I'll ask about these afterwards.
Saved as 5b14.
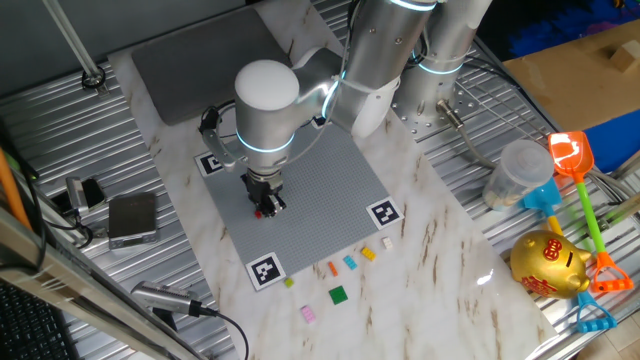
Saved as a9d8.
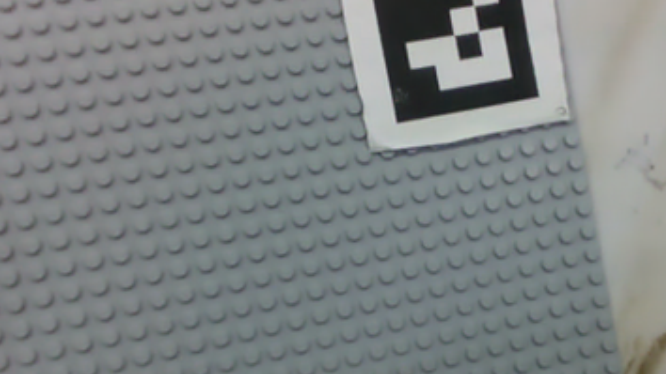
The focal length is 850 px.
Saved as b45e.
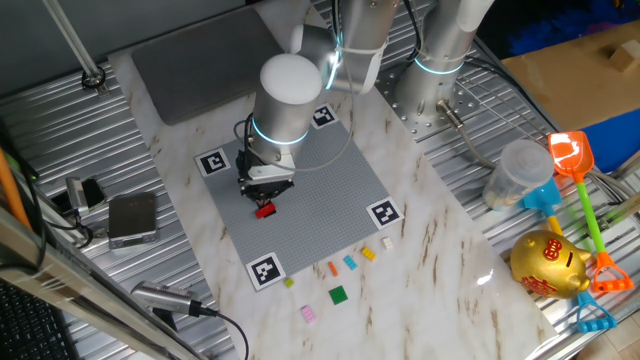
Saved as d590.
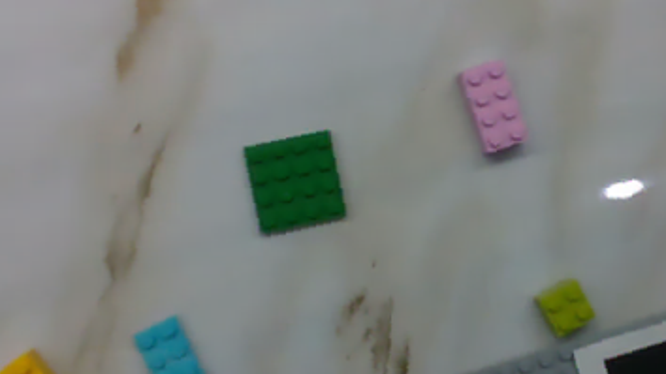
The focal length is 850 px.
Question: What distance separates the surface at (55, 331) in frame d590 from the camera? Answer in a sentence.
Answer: The distance between the lens and the surface at (55, 331) in frame d590 is 30.9 centimeters.

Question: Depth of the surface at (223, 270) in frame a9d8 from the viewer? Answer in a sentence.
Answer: The z-distance from the camera to the surface at (223, 270) in frame a9d8 is 27.1 centimeters.

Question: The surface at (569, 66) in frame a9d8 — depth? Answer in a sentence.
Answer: The range from the camera to the surface at (569, 66) in frame a9d8 is 28.8 centimeters.

